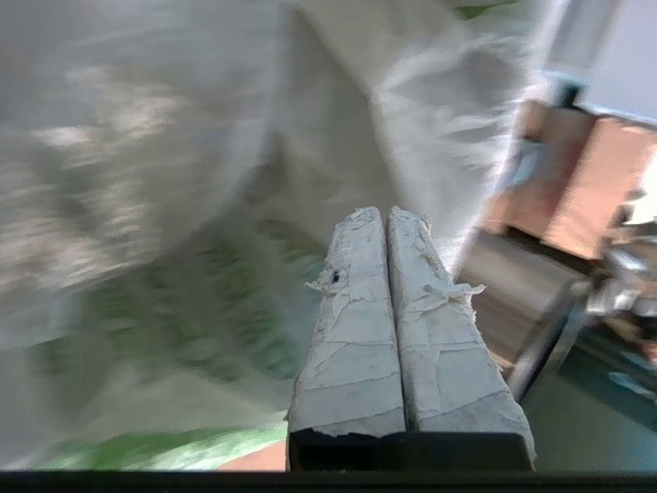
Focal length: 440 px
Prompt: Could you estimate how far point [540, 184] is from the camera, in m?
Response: 1.019m

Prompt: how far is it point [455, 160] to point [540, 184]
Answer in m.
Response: 0.977m

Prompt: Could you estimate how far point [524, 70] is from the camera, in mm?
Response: 151mm

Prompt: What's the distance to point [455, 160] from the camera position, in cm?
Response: 15.9cm

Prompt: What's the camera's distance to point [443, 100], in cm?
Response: 15.4cm

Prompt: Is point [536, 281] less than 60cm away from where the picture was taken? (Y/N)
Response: Y

